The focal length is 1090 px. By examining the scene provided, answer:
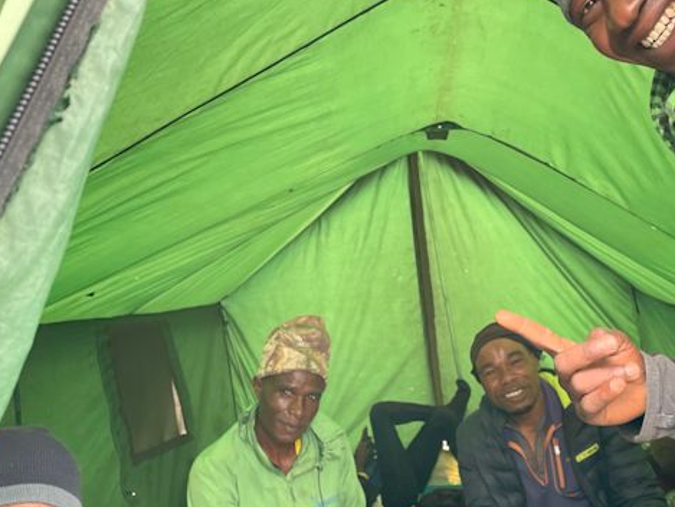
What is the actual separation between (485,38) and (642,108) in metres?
0.62

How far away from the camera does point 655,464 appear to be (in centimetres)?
459

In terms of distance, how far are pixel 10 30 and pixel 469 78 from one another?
2752 mm

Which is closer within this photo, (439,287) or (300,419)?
(300,419)

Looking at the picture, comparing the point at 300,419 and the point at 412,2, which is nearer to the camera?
the point at 412,2

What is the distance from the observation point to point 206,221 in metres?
3.61

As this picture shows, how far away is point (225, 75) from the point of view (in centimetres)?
267

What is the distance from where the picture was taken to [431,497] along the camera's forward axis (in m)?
4.95

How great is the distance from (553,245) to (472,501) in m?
1.63

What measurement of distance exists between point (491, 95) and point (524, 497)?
1410 millimetres

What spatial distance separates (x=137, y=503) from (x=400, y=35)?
234 cm

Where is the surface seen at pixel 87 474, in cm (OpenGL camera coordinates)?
(-94, -83, -413)

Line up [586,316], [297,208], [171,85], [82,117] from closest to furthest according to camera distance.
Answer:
[82,117]
[171,85]
[297,208]
[586,316]

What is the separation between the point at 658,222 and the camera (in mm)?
3512

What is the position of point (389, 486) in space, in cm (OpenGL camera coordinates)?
(24, -109, -505)

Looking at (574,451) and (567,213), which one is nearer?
(574,451)

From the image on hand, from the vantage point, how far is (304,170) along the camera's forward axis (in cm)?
377

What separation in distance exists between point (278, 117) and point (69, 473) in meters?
1.38

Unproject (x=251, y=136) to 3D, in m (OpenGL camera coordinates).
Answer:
(-0.24, 0.33, -3.08)

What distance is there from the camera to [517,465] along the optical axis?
3812mm

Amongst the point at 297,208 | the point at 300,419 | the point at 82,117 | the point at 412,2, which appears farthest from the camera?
the point at 297,208

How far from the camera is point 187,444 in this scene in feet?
16.1

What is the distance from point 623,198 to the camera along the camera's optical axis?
3.56 meters
